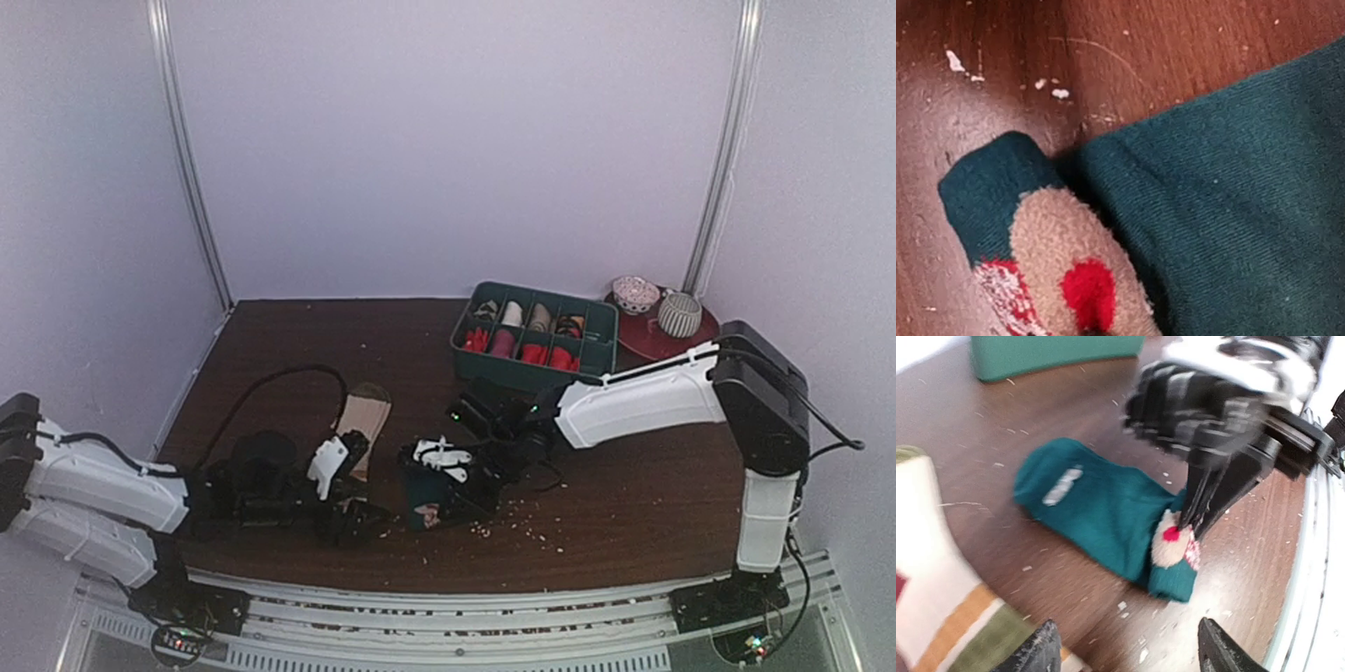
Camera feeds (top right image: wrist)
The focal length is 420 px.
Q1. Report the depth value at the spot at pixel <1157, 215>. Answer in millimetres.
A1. 103

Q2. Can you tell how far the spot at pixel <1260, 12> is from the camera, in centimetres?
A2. 11.4

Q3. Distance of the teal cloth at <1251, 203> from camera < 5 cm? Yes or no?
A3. no

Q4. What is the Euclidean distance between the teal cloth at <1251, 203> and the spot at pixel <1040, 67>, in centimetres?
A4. 7.1

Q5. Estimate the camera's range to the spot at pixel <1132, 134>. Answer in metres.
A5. 0.110

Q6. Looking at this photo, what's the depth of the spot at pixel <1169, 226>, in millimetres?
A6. 102

